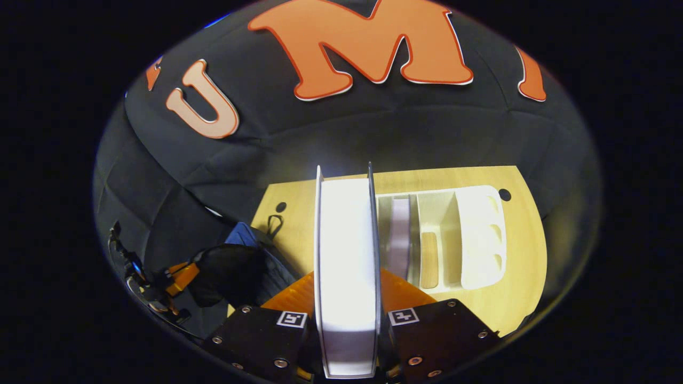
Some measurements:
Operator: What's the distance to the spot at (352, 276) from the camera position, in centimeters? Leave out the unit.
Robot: 9.1
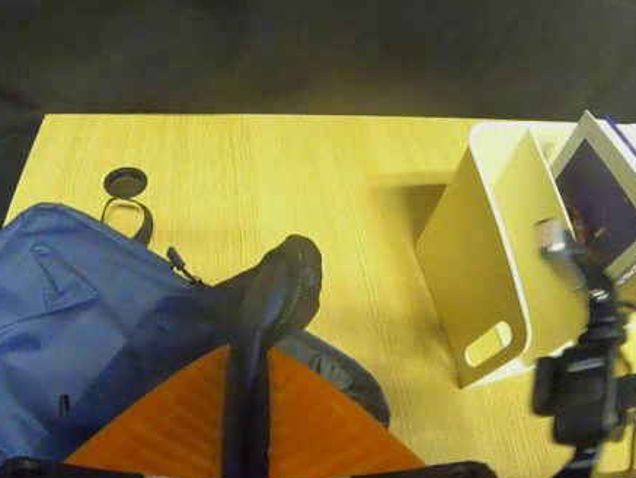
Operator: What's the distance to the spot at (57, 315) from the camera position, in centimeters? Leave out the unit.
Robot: 32.9
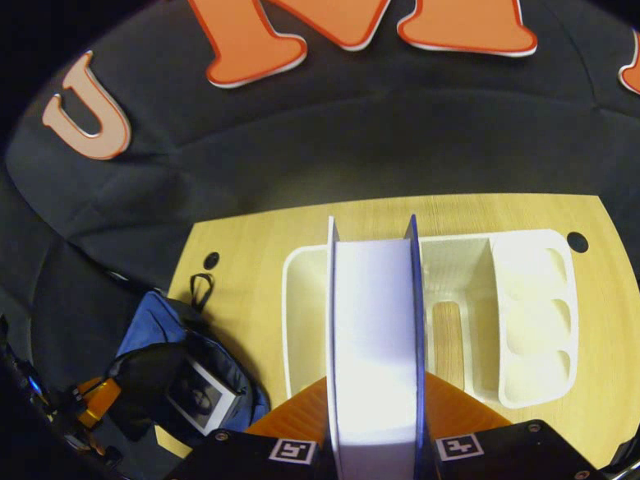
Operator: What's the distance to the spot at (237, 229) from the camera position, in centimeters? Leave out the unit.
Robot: 70.0
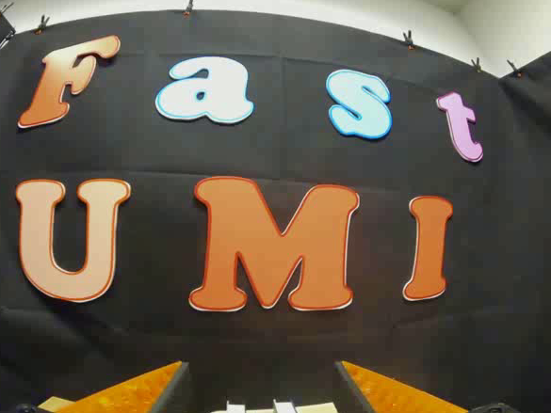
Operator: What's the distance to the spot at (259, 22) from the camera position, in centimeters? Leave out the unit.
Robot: 68.6
